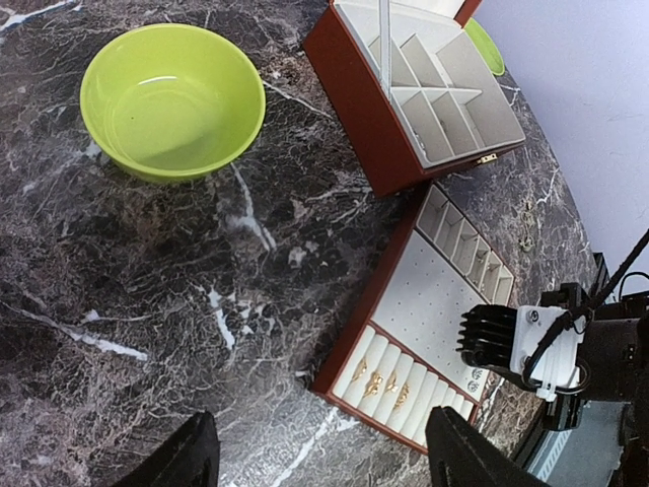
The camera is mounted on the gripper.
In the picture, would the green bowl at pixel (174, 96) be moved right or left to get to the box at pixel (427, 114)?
right

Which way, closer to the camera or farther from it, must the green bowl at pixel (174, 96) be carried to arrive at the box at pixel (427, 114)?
farther

